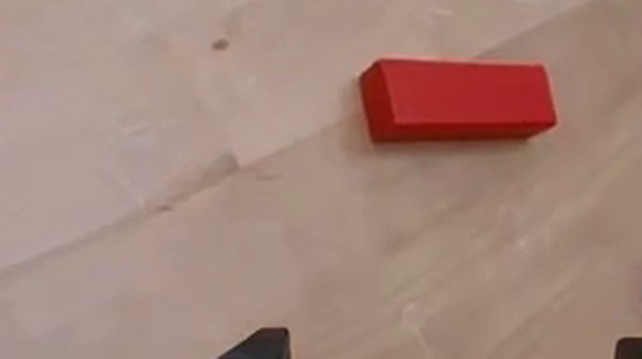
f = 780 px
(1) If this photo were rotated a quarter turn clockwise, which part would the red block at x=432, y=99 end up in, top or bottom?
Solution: Bottom
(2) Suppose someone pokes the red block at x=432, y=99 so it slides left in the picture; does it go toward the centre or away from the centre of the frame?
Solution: Toward the centre
